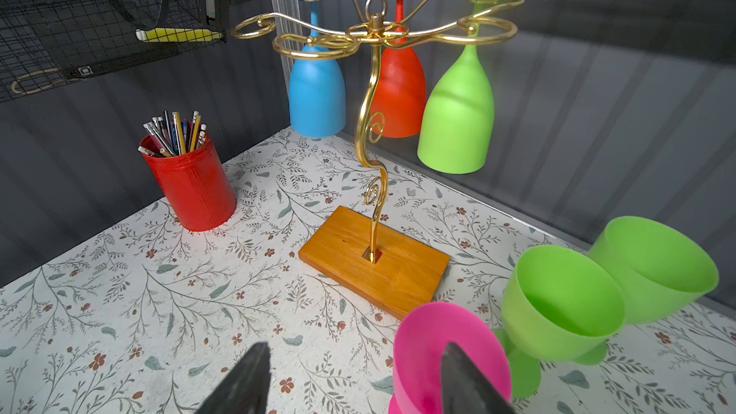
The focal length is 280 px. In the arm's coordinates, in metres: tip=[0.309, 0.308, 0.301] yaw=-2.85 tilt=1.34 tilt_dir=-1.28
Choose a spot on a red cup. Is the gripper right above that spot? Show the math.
Red cup: pixel (191, 177)
Spot straight below the gripper: below the image
Offset right in the image ~ -0.259 m
Offset up in the image ~ 0.328 m
Image right, in the arm's axes = (cos(yaw), sin(yaw)) = (cos(-2.85), sin(-2.85)) = (-0.958, -0.287)
Image up, in the arm's axes = (-sin(yaw), cos(yaw)) = (0.287, -0.958)
Move = offset right * image right + offset up * image up = -0.259 * (-0.958, -0.287) + 0.328 * (0.287, -0.958) = (0.342, -0.240) m
New position = tip + move = (0.309, 0.308) + (0.342, -0.240) = (0.651, 0.068) m
Length of the move = sqrt(0.342**2 + (-0.240)**2) = 0.418 m
Lined up (within 0.02 m)? 0.418 >= 0.02, so no
